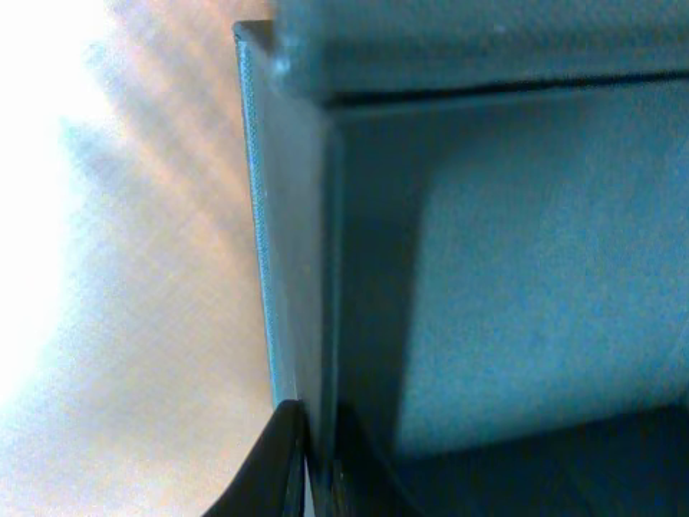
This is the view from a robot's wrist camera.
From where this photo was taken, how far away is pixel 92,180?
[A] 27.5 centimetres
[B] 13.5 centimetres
[B]
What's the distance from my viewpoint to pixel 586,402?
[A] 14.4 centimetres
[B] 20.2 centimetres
[B]
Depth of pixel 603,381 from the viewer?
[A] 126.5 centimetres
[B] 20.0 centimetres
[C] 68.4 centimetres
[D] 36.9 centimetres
[B]
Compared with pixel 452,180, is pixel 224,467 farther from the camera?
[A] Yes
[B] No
[A]
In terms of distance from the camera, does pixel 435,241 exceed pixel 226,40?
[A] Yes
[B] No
[A]
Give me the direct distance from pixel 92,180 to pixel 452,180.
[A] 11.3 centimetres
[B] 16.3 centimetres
[A]
